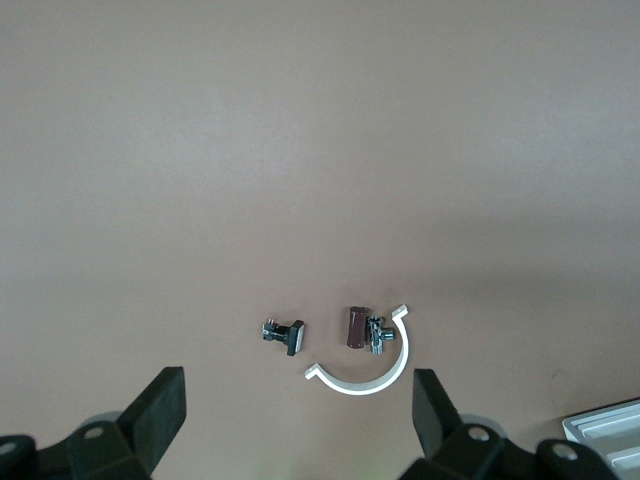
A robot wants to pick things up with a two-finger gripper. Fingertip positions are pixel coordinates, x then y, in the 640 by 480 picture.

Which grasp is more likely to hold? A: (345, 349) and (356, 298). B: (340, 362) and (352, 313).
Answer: A

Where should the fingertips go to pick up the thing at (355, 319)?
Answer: [[345, 314], [392, 343]]

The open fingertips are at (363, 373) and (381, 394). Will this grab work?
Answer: Yes

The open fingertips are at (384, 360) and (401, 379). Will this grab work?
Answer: Yes

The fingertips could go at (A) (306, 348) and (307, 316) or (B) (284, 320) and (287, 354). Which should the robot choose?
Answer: B

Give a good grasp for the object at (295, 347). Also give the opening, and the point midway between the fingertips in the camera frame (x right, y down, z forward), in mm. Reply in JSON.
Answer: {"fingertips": [[285, 312], [291, 360]], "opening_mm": 84, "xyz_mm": [-56, 151, 632]}

